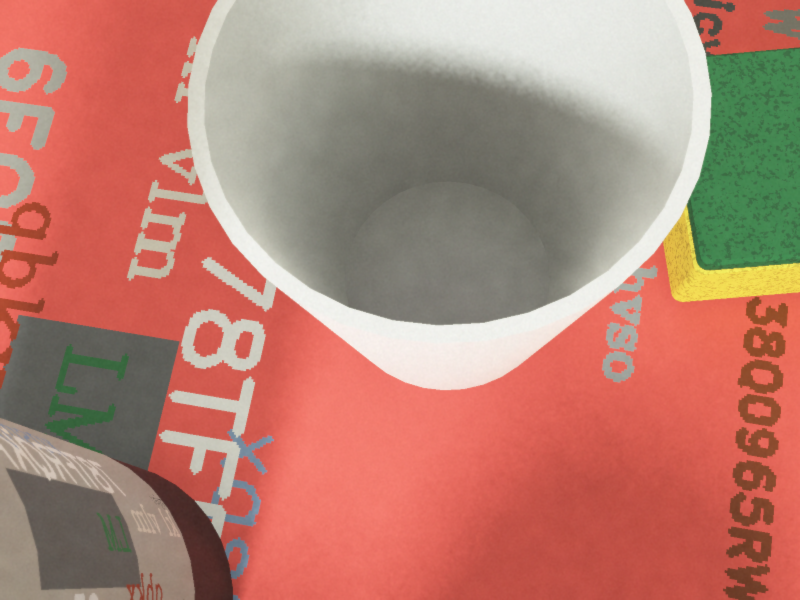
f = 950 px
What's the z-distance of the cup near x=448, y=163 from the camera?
26.8 cm
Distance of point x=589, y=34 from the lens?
19.6 cm
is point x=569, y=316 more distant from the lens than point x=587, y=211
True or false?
False
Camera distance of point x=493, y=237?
27.2 cm
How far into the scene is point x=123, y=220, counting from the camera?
28.3 cm
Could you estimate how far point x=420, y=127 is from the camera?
25.0 cm
